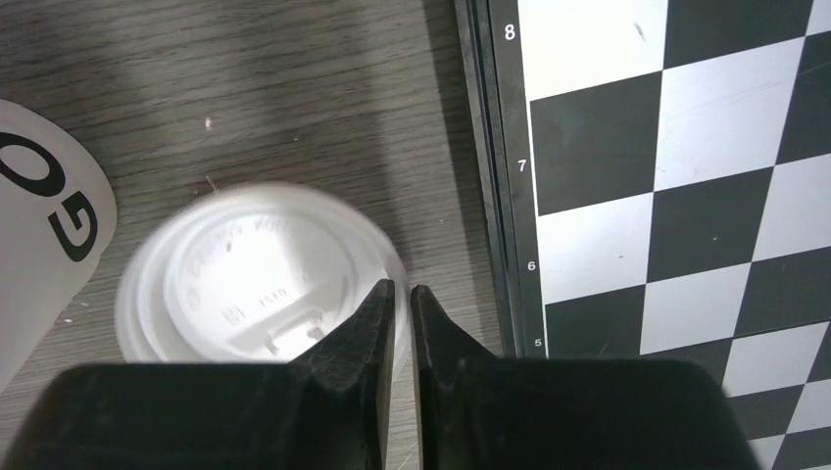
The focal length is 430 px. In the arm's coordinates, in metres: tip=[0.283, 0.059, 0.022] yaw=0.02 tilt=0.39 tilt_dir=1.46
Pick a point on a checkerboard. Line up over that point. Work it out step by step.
Checkerboard: at (679, 85)
Where the gripper would land: (400, 271)
Offset right in the picture ≈ 0.074 m
Offset up in the picture ≈ 0.071 m
Picture right, in the arm's axes = (cos(yaw), sin(yaw)) = (cos(0.02), sin(0.02)) = (1.000, 0.020)
Picture up, in the arm's axes = (-sin(yaw), cos(yaw)) = (-0.020, 1.000)
Move = offset right * picture right + offset up * picture up = 0.074 * (1.000, 0.020) + 0.071 * (-0.020, 1.000) = (0.073, 0.072) m
New position = tip + move = (0.283, 0.059) + (0.073, 0.072) = (0.356, 0.131) m
Distance to move = sqrt(0.073^2 + 0.072^2) = 0.103 m
Already lined up (within 0.02 m)? 0.103 >= 0.02, so no
